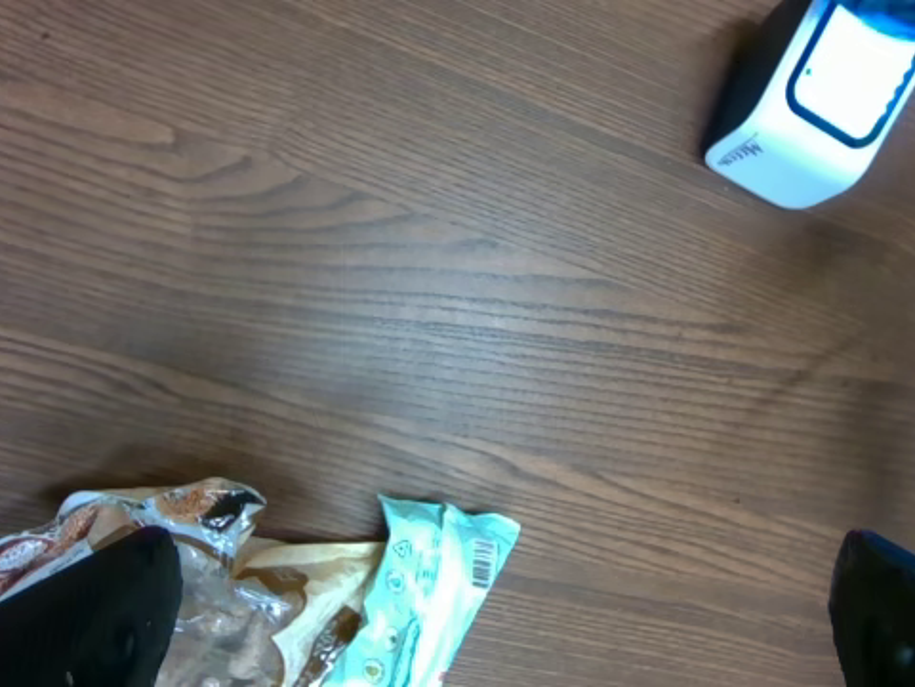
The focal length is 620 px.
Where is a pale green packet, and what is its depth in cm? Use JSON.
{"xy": [450, 546], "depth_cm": 32.7}
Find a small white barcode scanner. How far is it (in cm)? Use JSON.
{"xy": [824, 77], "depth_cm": 36.5}
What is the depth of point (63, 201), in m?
0.313
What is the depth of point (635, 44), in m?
0.410
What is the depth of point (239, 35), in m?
0.339
